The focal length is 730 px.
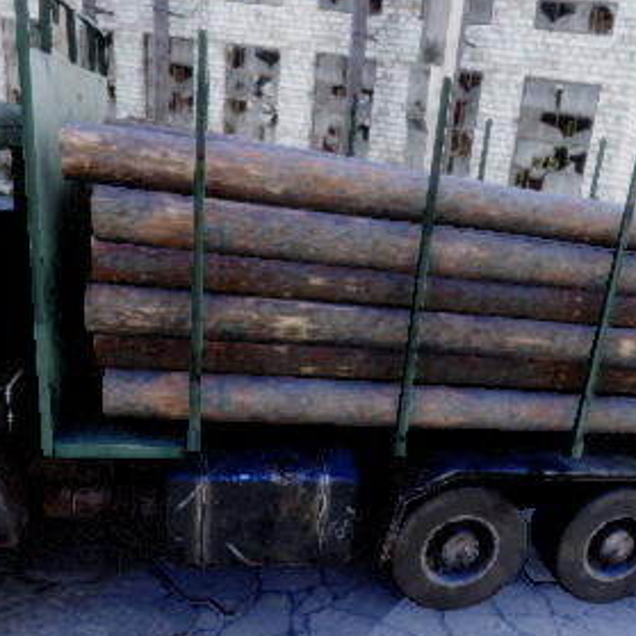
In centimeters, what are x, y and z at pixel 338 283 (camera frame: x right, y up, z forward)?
(17, 21, 526)

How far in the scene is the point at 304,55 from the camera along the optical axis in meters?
32.6

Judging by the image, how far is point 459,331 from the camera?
5.30 m

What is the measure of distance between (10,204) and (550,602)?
1074 inches

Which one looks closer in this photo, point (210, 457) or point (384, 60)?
point (210, 457)

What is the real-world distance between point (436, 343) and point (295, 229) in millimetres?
1259

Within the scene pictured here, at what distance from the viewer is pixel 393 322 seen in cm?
524

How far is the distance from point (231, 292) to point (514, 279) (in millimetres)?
2005

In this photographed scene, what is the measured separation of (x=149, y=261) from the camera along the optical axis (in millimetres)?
5089

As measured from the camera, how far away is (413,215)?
510 cm

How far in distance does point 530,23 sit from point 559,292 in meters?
24.7

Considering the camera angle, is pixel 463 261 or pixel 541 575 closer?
pixel 463 261

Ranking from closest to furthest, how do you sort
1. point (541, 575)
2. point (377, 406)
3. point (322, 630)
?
1. point (377, 406)
2. point (322, 630)
3. point (541, 575)

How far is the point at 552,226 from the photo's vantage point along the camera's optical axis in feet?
17.1

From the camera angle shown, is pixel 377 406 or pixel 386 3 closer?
pixel 377 406

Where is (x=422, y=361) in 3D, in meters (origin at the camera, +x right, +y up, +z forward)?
(0.81, -0.34, 5.53)

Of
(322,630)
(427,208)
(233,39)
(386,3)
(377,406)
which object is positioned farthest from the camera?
(233,39)

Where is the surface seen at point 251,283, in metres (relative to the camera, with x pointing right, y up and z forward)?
(-0.41, 0.20, 5.20)

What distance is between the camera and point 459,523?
20.2ft

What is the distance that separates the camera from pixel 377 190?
16.4ft

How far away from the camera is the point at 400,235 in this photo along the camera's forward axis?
16.8ft

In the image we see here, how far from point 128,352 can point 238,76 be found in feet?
179

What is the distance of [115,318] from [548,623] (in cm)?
440
